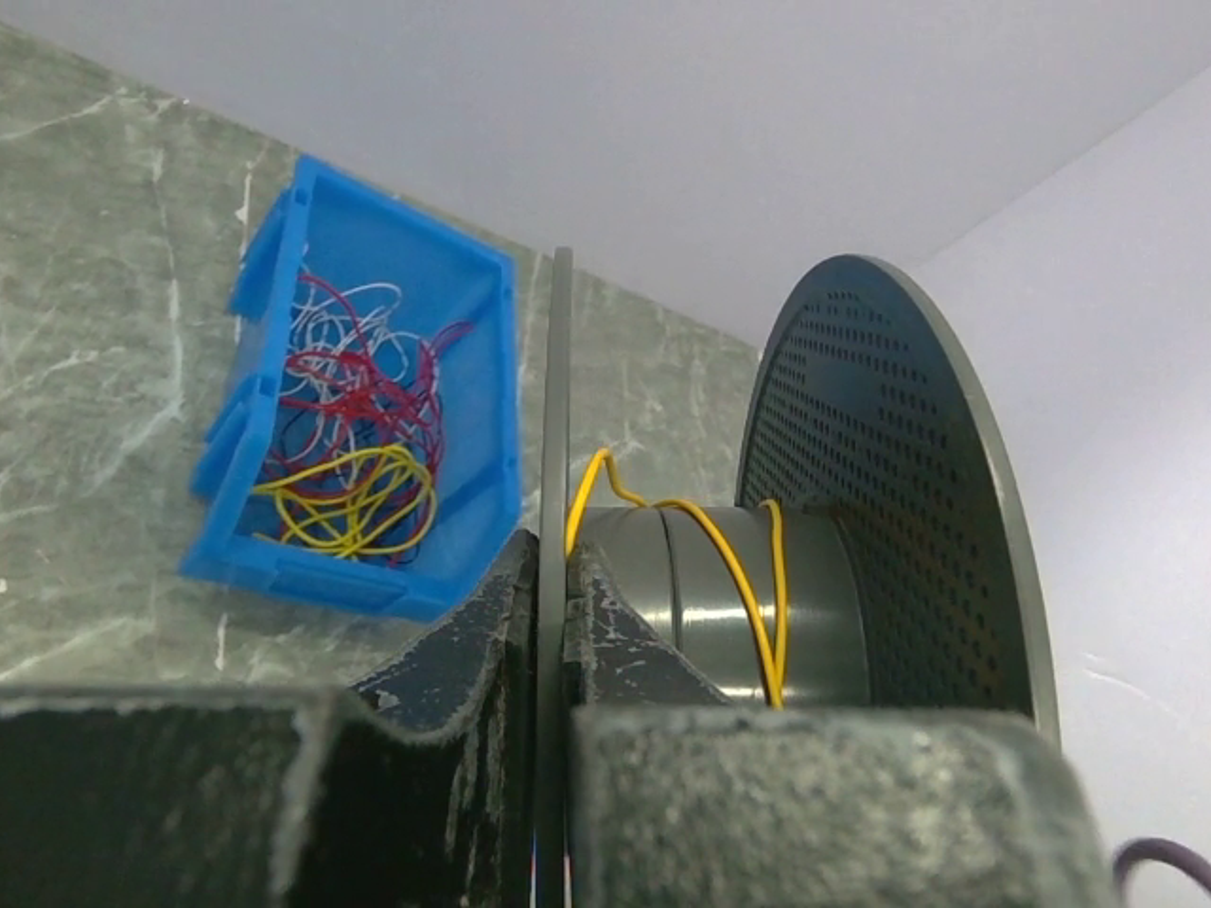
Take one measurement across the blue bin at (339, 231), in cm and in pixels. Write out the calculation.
Actual span ≈ 25.0 cm
Edge pixels: (331, 603), (418, 212)
Span in the image = √((418 - 331)² + (603 - 212)²) = 401 px
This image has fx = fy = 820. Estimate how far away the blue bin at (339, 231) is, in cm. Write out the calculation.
Depth = focal length × actual span / span in the image = 820 × 25.0 / 401 = 51.1 cm
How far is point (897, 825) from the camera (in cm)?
3.2
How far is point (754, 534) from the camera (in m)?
0.17
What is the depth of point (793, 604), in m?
0.17
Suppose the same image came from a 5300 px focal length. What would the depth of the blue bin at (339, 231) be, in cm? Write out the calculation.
Depth = focal length × actual span / span in the image = 5300 × 25.0 / 401 = 330.4 cm
